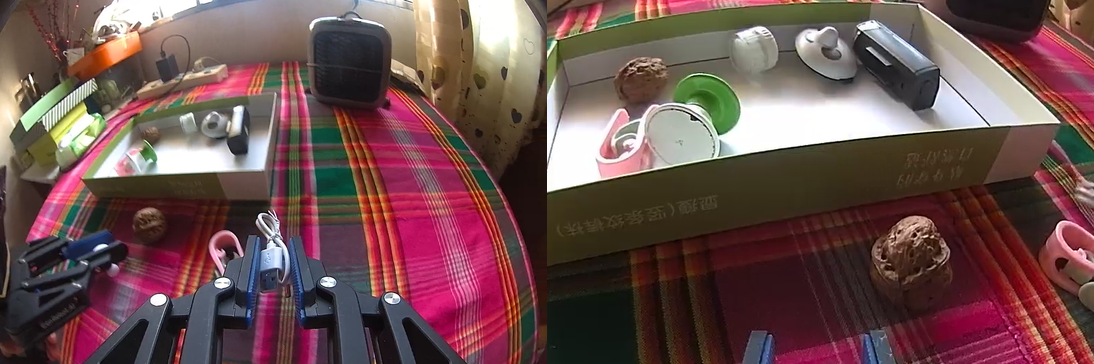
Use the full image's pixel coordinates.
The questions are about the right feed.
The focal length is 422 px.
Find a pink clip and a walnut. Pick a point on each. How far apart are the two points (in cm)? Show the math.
Pink clip: pixel (1087, 272), depth ≈ 14.2 cm
Walnut: pixel (910, 261), depth ≈ 12.7 cm
Gap across the image ≈ 7.8 cm
Depth gap = 14.2 - 12.7 = 1.5 cm
Total distance = √(gap across the image² + depth gap²) = √(7.8² + 1.5²) = 7.9 cm
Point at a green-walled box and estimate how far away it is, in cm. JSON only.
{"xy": [748, 196], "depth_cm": 14.7}
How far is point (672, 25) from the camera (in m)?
0.217
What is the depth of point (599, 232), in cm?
13.5
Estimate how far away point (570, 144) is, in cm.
18.5
